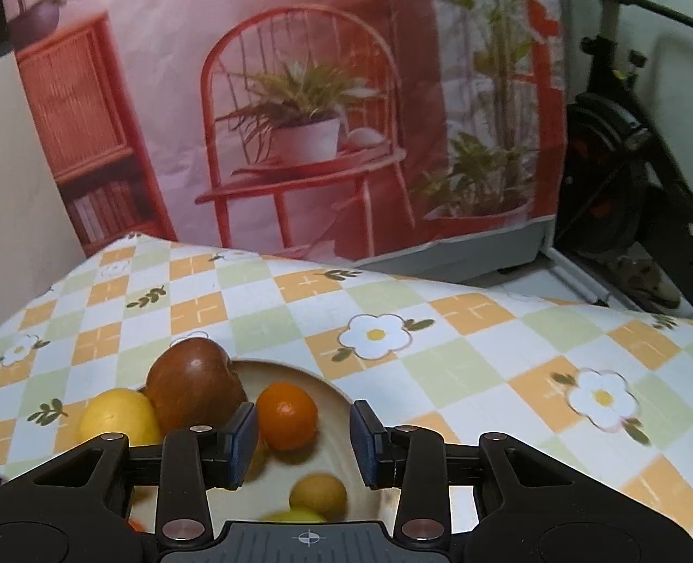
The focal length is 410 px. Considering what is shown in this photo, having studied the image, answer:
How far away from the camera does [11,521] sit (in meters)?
0.04

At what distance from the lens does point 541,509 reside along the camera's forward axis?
5.6cm

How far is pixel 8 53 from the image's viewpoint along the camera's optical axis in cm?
66.6

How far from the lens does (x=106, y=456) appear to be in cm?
6.9

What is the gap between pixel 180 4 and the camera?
0.57 m

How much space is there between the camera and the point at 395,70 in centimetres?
77.2

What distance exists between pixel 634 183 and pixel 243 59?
3.208 ft

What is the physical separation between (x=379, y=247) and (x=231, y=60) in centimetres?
53.8

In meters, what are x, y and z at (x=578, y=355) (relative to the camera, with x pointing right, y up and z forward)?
(0.175, -0.051, 0.266)

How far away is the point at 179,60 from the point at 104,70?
144 millimetres

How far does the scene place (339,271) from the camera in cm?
40.9

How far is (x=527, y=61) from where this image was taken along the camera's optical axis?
0.83 meters

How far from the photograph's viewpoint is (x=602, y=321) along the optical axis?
29.4 centimetres

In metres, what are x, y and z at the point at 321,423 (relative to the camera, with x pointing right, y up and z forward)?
(-0.014, -0.084, 0.233)

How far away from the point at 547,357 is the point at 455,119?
2.444ft

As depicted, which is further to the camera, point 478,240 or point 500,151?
point 478,240

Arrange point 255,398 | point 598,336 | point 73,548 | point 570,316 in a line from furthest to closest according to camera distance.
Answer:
point 570,316, point 598,336, point 255,398, point 73,548

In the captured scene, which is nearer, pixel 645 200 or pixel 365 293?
pixel 365 293

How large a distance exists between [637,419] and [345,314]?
0.24 meters

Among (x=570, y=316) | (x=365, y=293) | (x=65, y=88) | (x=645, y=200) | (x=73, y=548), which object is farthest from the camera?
(x=645, y=200)

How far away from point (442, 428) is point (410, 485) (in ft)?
0.57

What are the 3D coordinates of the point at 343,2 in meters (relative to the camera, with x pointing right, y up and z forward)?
(0.009, 0.555, 0.669)

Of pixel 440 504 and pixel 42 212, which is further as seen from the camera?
pixel 42 212
